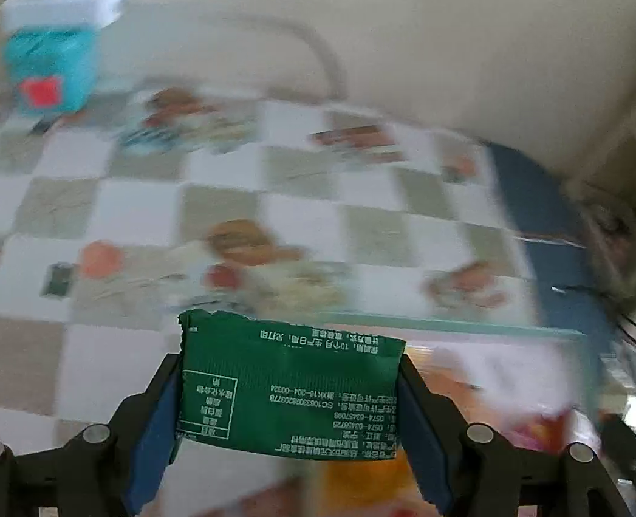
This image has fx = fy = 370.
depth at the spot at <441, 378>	21.6 centimeters.
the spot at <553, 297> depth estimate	36.3 centimeters.
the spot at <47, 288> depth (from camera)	20.1 centimeters.
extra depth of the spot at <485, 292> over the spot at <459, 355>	4.7 centimeters.
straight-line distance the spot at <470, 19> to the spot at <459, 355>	35.2 centimeters.
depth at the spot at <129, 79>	32.9 centimeters.
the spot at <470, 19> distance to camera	33.0 centimeters.
